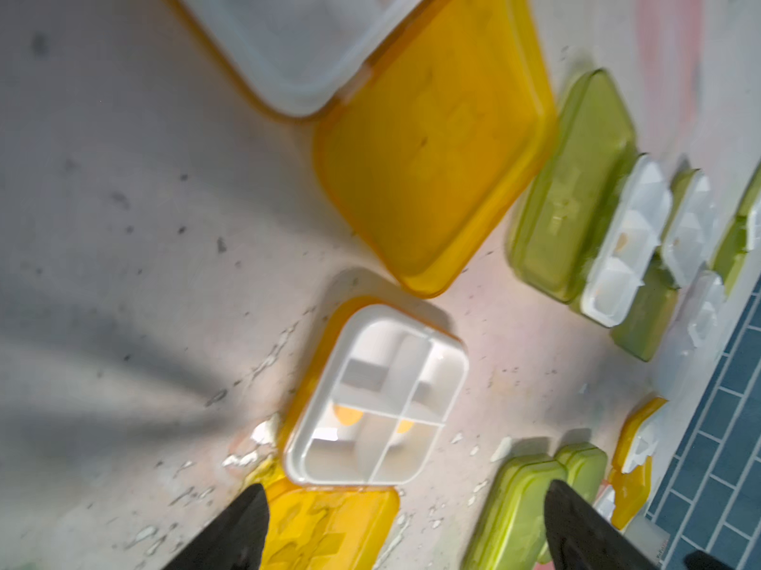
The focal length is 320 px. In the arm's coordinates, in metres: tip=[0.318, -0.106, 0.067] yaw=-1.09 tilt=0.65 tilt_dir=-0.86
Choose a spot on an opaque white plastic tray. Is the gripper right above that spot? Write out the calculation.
Opaque white plastic tray: pixel (364, 436)
Spot straight below the gripper: (341, 409)
Error right in the picture ≈ 0.009 m
Error up in the picture ≈ -0.017 m
Picture right, in the arm's axes = (cos(yaw), sin(yaw)) = (cos(-1.09), sin(-1.09)) = (0.462, -0.887)
Picture up, in the arm's axes = (-sin(yaw), cos(yaw)) = (0.887, 0.462)
Move = error right × picture right + error up × picture up = 0.009 × (0.462, -0.887) + (-0.017) × (0.887, 0.462) = (-0.011, -0.016) m
Target = tip + move = (0.318, -0.106) + (-0.011, -0.016) = (0.307, -0.122) m
Distance to move = √((-0.011)² + (-0.016)²) = 0.019 m
Lined up (within 0.02 m)? 0.019 < 0.02, so yes
